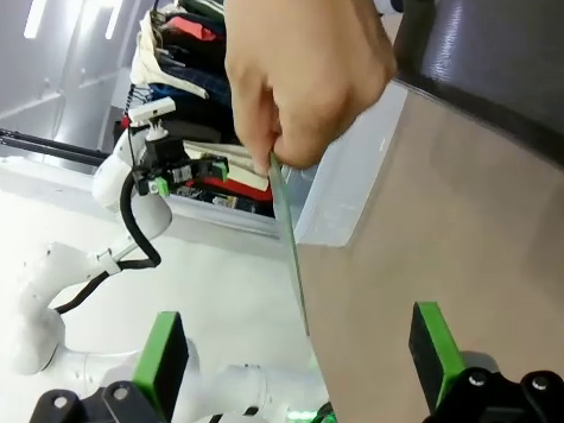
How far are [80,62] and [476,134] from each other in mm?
4393

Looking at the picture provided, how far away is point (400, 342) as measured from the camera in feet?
1.594

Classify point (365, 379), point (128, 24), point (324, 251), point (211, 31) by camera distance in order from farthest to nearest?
point (128, 24) → point (211, 31) → point (324, 251) → point (365, 379)

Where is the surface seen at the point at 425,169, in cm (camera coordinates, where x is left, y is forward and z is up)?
(-18.5, 52.8, 5.3)

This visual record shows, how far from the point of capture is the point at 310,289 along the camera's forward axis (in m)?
0.824

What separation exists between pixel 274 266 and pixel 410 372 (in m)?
1.576

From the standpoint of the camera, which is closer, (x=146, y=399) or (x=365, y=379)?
(x=146, y=399)

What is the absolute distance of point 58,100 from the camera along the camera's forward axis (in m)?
3.628

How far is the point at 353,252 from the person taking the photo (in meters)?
0.683

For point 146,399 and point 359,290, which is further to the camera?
point 359,290

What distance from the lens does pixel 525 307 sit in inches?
12.42

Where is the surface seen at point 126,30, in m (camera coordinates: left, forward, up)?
(2.124, 5.190, 2.434)

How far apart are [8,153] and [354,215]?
83.31 inches

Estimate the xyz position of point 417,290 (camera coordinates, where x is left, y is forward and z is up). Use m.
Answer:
(-0.160, 0.484, -0.094)

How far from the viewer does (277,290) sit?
2055 millimetres

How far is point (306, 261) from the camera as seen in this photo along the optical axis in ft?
2.891

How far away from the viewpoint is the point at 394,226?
0.572 meters

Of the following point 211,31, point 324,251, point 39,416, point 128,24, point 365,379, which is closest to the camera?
point 39,416

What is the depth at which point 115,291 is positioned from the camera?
194.8 cm

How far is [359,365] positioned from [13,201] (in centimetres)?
175.5

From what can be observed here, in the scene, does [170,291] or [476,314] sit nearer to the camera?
[476,314]

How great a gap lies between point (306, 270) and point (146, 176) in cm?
39.3

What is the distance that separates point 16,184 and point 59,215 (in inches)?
12.02
